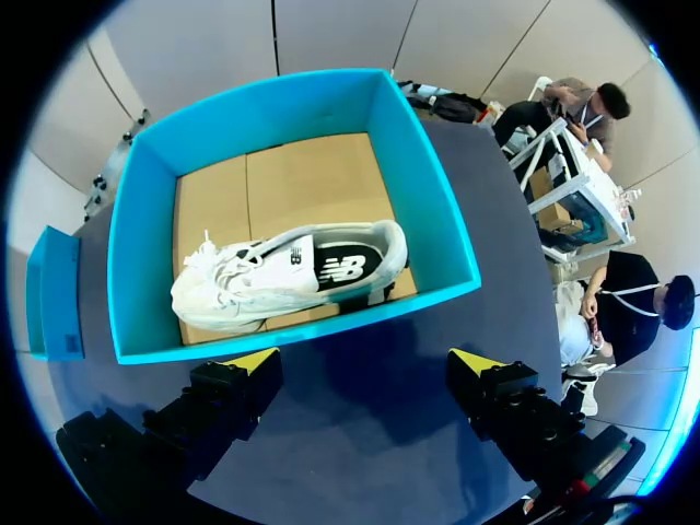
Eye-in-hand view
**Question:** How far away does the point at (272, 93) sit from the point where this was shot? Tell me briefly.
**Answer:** It's roughly 8.5in from the lens.

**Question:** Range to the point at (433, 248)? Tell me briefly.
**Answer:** Estimated at 9.6in.

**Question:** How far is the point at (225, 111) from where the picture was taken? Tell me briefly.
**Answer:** Approximately 8.3in.

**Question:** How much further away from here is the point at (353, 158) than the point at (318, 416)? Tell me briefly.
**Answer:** The point at (353, 158) is farther by 2.8in.

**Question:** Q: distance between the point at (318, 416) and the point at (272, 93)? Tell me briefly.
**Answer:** They're about 17.2in apart.

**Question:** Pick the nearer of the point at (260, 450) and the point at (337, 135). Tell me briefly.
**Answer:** The point at (260, 450) is in front.

